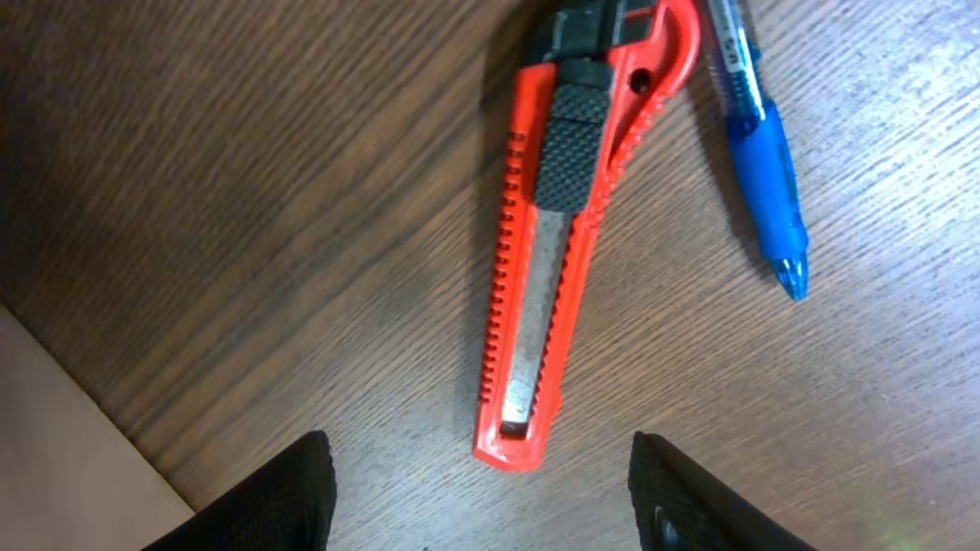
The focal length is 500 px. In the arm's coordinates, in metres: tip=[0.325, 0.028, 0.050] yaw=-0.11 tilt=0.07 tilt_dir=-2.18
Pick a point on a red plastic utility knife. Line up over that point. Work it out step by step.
Red plastic utility knife: pixel (614, 46)
Where the gripper would land: (492, 310)
Offset right in the picture ≈ 0.026 m
Offset up in the picture ≈ 0.068 m
Picture right, in the arm's axes = (cos(yaw), sin(yaw)) = (cos(-0.11), sin(-0.11)) = (0.994, -0.110)
Picture up, in the arm's axes = (-sin(yaw), cos(yaw)) = (0.110, 0.994)
Move = offset right · picture right + offset up · picture up = 0.026 · (0.994, -0.110) + 0.068 · (0.110, 0.994) = (0.033, 0.065) m
Target = tip + move = (0.325, 0.028) + (0.033, 0.065) = (0.358, 0.093) m
Length of the move = √(0.033² + 0.065²) = 0.073 m
Lined up before the move (within 0.02 m)? 0.073 ≥ 0.02, so no
